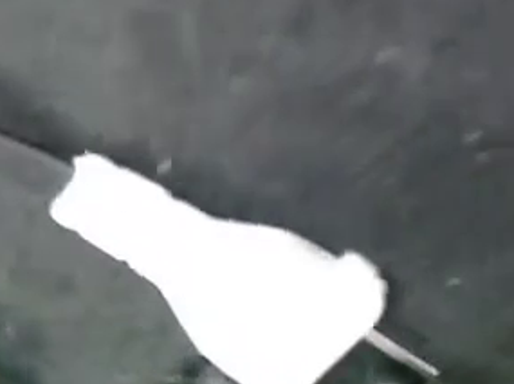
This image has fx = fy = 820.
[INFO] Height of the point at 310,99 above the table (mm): 0
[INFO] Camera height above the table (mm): 89
